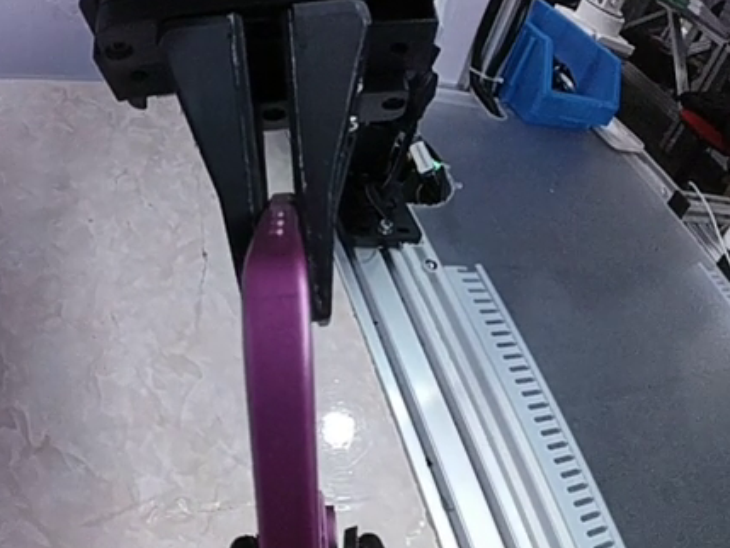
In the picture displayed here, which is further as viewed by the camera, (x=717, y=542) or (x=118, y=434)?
(x=717, y=542)

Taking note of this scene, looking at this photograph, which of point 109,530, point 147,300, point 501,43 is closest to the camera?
point 109,530

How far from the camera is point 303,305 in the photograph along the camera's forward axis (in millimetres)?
65

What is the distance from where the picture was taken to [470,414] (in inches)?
14.99

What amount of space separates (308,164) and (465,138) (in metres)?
0.549

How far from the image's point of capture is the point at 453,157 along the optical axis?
61.3 cm

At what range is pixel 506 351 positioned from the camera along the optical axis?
0.433 m

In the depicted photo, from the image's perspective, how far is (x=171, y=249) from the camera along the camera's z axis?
39.9 cm

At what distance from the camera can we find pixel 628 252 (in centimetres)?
60.0

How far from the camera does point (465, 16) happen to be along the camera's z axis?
27.22 inches

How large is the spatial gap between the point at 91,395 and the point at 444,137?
47.0 centimetres

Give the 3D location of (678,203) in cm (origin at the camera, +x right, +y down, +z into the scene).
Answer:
(41.5, -9.0, 72.0)

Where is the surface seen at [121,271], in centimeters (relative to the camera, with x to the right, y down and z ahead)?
(-15.8, -0.1, 37.0)

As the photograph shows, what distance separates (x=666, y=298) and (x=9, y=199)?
0.600m

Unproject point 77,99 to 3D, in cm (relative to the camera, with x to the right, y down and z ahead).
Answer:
(-26.2, -16.1, 49.2)

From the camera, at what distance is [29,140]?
43.3 centimetres

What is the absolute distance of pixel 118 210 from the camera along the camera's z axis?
0.409 meters

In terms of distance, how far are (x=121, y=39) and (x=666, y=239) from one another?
666 millimetres

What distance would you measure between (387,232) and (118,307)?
8.47 inches

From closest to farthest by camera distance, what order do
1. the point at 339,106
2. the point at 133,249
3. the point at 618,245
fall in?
the point at 339,106, the point at 133,249, the point at 618,245

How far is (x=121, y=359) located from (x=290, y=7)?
0.251 meters

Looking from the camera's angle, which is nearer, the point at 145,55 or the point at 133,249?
the point at 145,55

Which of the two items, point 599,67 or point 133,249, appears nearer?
point 133,249
